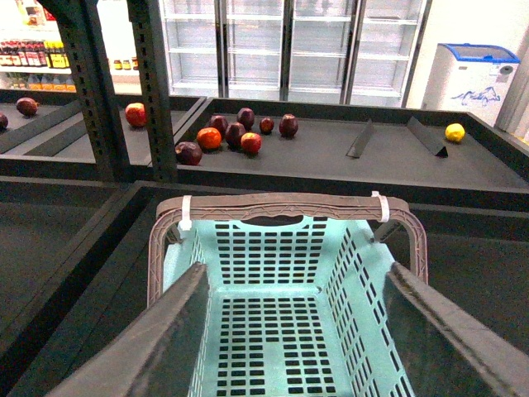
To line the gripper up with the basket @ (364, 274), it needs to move 13 cm to the right.
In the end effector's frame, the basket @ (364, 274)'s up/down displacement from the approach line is 25 cm down.
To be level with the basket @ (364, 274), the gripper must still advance 27 cm.
